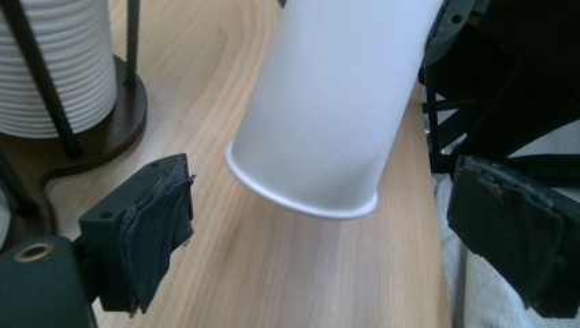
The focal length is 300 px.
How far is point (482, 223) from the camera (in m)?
0.081
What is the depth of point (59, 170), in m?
0.165
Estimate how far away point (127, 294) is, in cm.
6.6
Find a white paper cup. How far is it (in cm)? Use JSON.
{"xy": [307, 153], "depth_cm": 10.4}
